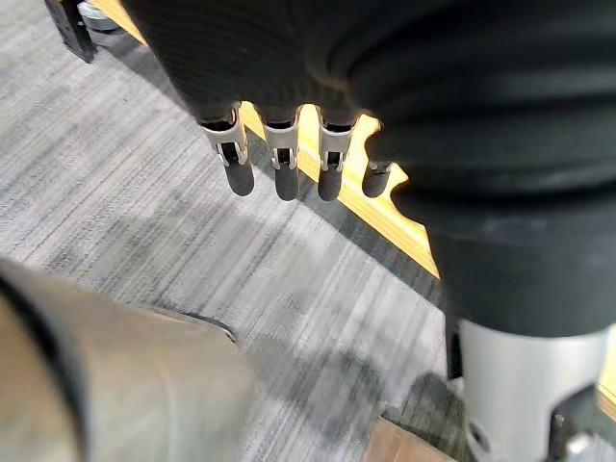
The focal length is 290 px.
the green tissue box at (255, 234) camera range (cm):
Not visible
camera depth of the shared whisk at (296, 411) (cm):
No shared whisk visible
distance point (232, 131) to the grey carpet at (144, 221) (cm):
43.9
